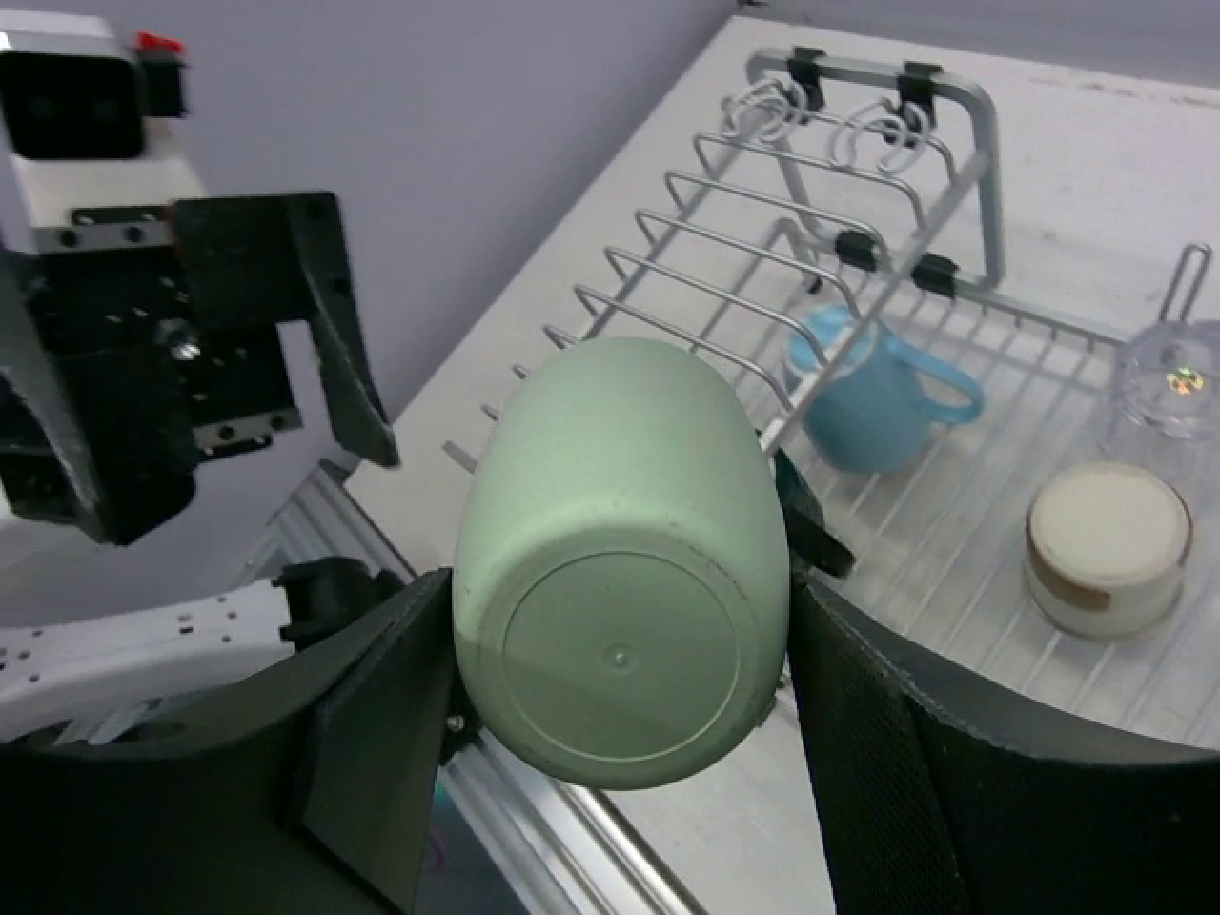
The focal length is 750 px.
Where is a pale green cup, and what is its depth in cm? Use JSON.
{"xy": [620, 570], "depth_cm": 11.4}
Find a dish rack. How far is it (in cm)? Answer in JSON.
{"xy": [828, 189], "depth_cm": 68.9}
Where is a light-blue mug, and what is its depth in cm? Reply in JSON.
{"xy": [870, 420], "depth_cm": 46.0}
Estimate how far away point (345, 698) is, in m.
0.080
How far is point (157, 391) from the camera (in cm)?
26.3
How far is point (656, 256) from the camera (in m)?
0.470
